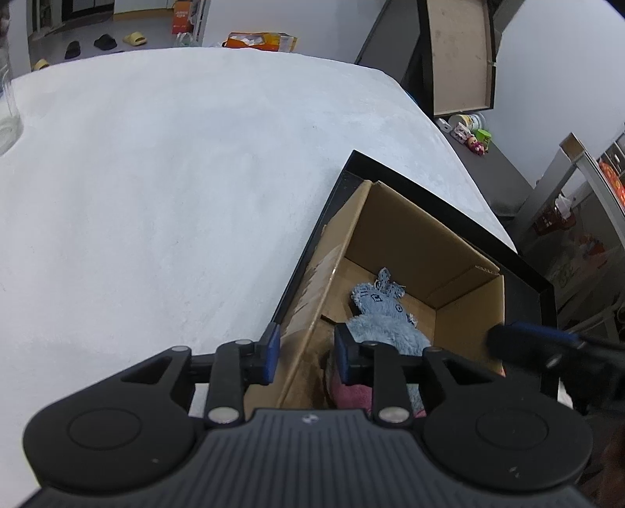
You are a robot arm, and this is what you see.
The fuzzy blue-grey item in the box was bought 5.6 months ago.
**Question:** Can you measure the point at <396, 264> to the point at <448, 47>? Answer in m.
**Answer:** The segment joining the point at <396, 264> and the point at <448, 47> has a length of 0.720 m.

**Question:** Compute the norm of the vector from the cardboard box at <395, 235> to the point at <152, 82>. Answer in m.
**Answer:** A straight line from the cardboard box at <395, 235> to the point at <152, 82> would be 0.451 m long.

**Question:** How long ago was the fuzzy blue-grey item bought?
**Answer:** It was bought 5.6 months ago.

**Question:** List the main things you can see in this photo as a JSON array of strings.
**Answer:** ["white table", "black tray", "brown cardboard box", "fuzzy blue-grey item", "pink item", "black gripper", "slippers", "orange package", "clear glass or jar"]

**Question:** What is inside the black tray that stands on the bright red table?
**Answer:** The table is white, not bright red, and the black tray on it holds a brown cardboard box.

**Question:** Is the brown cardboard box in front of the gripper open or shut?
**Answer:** Open at the top

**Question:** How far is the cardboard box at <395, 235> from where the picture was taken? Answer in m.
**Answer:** In this image, the depth of the cardboard box at <395, 235> is roughly 0.242 m.

